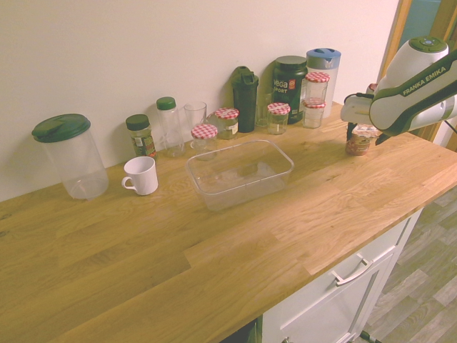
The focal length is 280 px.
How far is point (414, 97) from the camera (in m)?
0.496
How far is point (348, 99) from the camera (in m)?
0.733
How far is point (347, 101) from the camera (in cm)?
73.9
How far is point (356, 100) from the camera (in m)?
0.725
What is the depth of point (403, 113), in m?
0.525
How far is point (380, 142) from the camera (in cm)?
84.3
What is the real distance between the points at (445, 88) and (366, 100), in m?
0.283
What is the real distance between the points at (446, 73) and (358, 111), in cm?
30.7
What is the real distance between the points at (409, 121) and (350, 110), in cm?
21.4
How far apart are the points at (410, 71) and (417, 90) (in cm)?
12.8
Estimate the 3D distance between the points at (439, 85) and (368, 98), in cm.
26.6
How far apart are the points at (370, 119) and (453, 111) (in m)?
0.148
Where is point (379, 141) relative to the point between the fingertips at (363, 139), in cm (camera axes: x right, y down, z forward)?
3.6, 0.7, -2.3
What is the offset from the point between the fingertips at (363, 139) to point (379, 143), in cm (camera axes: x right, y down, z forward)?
4.0, 1.5, -1.6
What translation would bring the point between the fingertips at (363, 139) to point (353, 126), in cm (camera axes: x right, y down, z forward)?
-5.7, -3.0, -5.9
